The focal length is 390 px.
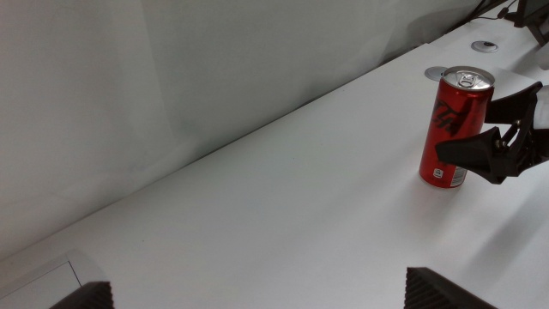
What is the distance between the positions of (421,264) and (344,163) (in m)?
0.161

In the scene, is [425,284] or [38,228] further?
[38,228]

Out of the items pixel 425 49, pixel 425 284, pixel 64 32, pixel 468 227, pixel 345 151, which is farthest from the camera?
pixel 425 49

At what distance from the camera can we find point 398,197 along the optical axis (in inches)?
17.88

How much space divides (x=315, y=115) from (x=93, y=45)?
1.099 ft

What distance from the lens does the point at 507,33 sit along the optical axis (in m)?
0.821

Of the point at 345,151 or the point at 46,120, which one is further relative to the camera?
the point at 345,151

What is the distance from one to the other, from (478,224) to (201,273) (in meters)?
0.304

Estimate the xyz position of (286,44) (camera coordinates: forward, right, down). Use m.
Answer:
(0.547, 0.010, -0.158)

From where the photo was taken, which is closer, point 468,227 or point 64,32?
point 64,32

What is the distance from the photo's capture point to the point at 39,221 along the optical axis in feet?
1.402

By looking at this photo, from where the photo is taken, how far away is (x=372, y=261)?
40.1 centimetres

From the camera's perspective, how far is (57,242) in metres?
0.463

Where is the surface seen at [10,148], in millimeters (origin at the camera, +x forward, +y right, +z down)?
(366, -252, -7)

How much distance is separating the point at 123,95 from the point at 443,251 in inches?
14.67

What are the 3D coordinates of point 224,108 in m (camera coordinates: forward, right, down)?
(0.529, -0.074, -0.066)

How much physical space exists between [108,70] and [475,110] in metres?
0.374

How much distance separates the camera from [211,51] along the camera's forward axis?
46.5cm

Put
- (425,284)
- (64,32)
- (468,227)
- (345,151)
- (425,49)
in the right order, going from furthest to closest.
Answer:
(425,49) → (345,151) → (468,227) → (64,32) → (425,284)

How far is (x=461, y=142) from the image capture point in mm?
396

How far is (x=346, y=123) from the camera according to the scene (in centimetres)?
58.1

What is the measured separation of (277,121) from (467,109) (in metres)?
0.269

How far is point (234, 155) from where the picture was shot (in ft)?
1.775
